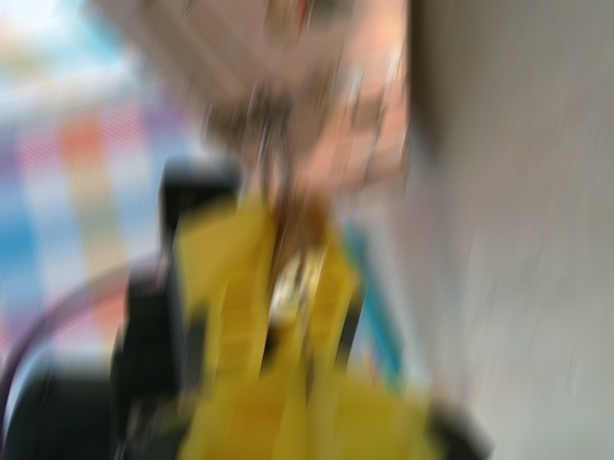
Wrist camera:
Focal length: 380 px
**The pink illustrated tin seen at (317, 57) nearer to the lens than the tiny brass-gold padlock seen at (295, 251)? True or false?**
false

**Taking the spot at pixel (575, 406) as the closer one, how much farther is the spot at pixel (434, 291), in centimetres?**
I'd say 13.8 cm.

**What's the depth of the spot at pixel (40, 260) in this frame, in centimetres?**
75.1 cm.

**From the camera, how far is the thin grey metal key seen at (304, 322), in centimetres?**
Roughly 11.3 cm.

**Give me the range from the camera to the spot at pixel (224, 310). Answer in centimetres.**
That's 11.0 cm.

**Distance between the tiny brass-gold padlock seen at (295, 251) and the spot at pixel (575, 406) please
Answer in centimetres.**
Approximately 14.9 cm.

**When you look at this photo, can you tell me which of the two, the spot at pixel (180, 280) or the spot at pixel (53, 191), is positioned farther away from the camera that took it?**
The spot at pixel (53, 191) is further.

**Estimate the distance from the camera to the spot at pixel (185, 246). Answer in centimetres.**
It's about 11.8 cm away.

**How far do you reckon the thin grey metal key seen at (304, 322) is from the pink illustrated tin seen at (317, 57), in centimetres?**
~8.7 cm

